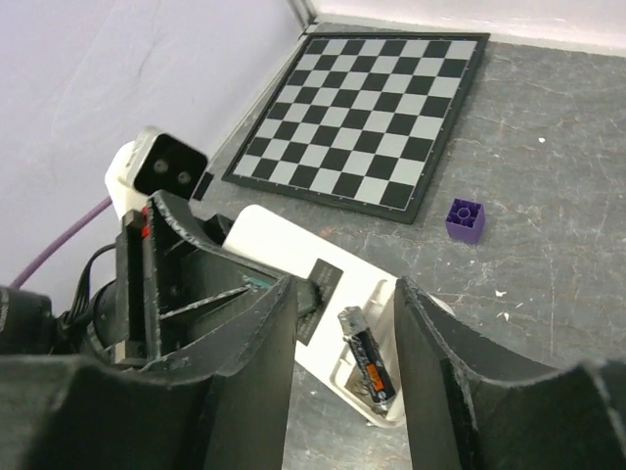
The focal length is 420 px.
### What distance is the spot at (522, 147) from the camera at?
494 mm.

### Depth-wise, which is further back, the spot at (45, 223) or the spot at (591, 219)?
The spot at (45, 223).

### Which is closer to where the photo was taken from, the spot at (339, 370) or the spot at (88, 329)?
The spot at (339, 370).

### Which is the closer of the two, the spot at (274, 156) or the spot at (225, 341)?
The spot at (225, 341).

